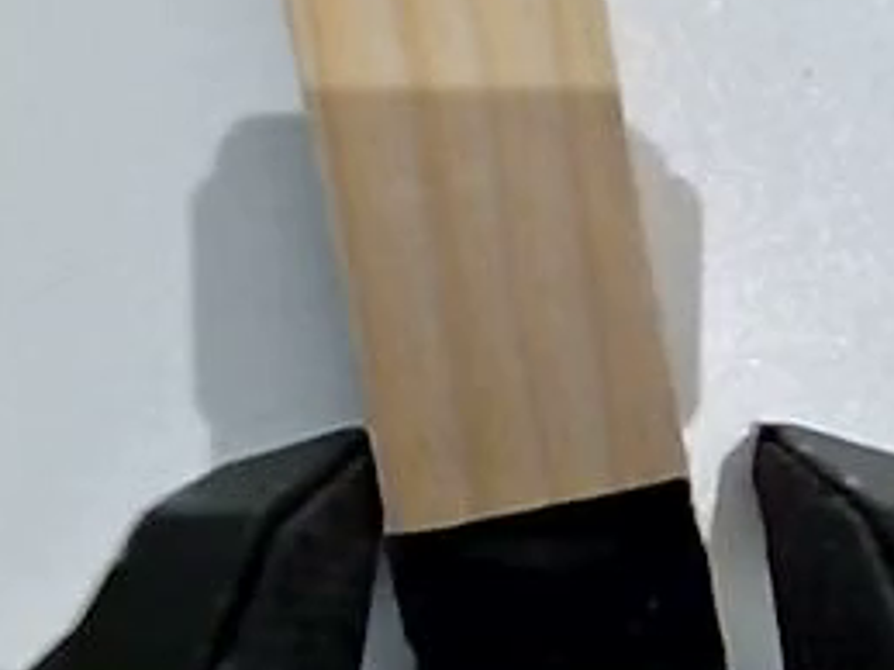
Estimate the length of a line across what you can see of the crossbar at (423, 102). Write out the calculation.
True size ≈ 2.6 cm
Endpoints: (315, 122), (611, 68)
Apparent size = √((611 − 315)² + (122 − 68)²) = 301 px
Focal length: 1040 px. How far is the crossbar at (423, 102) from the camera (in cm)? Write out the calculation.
Depth = focal length × true size ÷ apparent size = 1040 × 2.6 ÷ 301 = 9.0 cm
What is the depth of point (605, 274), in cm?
9.3
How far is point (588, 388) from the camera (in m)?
0.093
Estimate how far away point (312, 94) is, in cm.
9.1
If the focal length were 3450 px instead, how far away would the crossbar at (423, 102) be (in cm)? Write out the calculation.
Depth = focal length × true size ÷ apparent size = 3450 × 2.6 ÷ 301 = 29.8 cm
